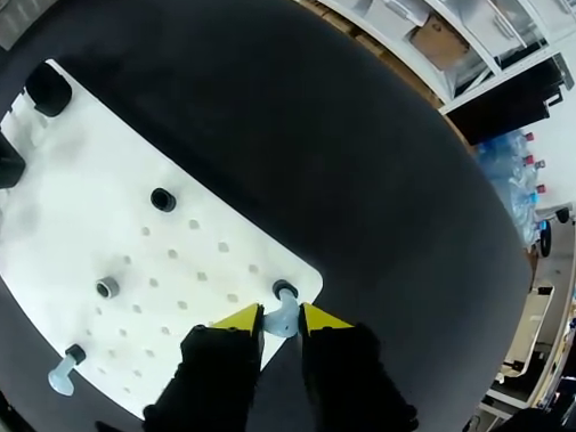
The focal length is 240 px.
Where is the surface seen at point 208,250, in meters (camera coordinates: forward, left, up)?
(0.122, 0.042, -0.018)

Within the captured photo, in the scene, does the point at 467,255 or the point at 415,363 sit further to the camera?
the point at 467,255

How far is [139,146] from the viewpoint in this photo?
0.383ft

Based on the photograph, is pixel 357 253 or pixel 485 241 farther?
pixel 485 241

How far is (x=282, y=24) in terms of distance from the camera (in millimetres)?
157

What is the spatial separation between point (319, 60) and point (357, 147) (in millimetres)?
78

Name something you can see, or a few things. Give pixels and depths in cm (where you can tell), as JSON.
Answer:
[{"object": "dark peg", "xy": [283, 290]}, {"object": "pale blue earbud", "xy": [278, 322], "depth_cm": 9.8}]

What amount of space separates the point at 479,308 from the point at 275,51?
314mm

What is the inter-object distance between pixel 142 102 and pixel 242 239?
0.114 meters

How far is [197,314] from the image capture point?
0.117 metres

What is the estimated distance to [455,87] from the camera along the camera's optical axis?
3.653 feet

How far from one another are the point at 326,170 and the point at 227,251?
0.259ft

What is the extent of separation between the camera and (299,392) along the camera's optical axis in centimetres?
13.2

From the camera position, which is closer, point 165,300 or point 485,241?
point 165,300

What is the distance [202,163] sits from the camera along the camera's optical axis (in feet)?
0.435

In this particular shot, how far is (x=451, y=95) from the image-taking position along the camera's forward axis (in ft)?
3.484

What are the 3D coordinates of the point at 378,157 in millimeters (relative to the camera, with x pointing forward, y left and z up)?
(163, -65, 42)

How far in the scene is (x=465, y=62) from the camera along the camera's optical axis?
106.1 cm
